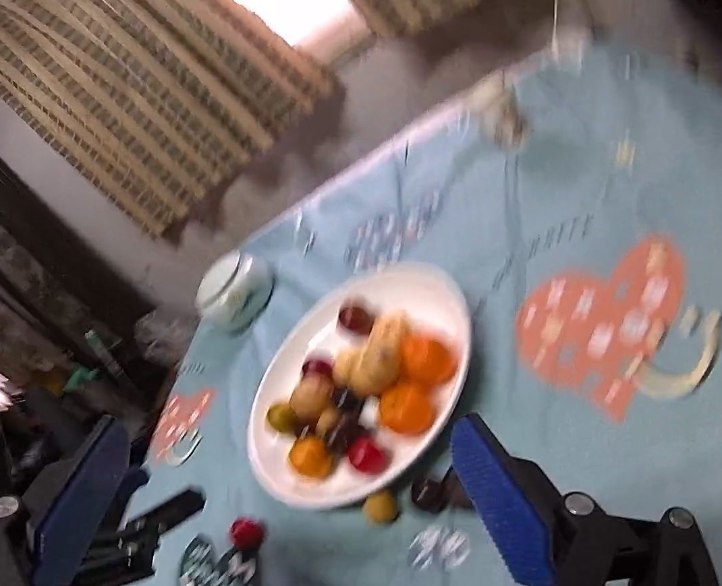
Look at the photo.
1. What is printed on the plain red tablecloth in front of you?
The tablecloth isn't plain red; it's light blue with printed hearts and lettering.
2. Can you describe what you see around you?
I'm looking at a table with a patterned cloth, where an oval dish holds a colourful mix of what look like fruits, and a few more pieces lie beside it. A pale, rounded container stands behind the dish, and a striped woven blind or curtain hangs in the background. The view is tilted and a bit blurry, with my gripper's jaws at the lower edges.
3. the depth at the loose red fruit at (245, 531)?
33.5 centimetres
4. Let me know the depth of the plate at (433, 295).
39.1 centimetres
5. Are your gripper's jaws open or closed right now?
Open
